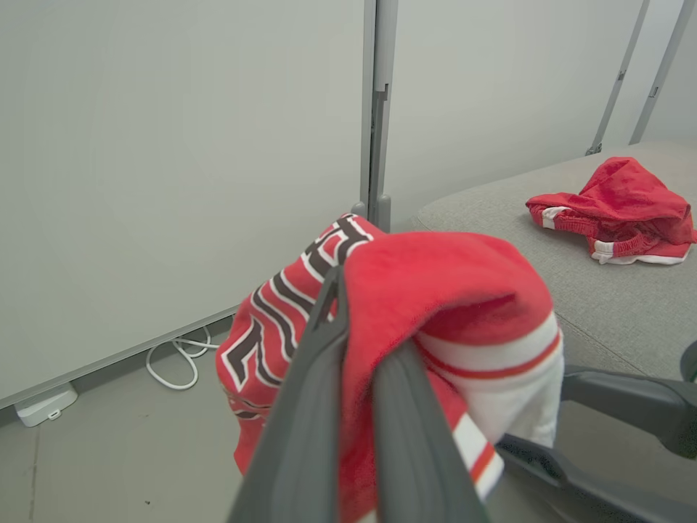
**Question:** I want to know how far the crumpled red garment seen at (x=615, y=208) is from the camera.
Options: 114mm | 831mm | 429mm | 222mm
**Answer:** 429mm

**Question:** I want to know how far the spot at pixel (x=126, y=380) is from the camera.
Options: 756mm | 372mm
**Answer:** 756mm

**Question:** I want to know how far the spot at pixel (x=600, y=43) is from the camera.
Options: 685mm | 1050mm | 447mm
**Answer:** 1050mm

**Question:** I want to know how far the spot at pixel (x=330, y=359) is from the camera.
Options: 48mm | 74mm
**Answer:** 74mm

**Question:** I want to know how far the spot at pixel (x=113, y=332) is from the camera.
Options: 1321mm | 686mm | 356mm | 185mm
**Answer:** 686mm

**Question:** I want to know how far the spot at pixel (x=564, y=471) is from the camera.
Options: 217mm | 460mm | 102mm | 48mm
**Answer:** 102mm

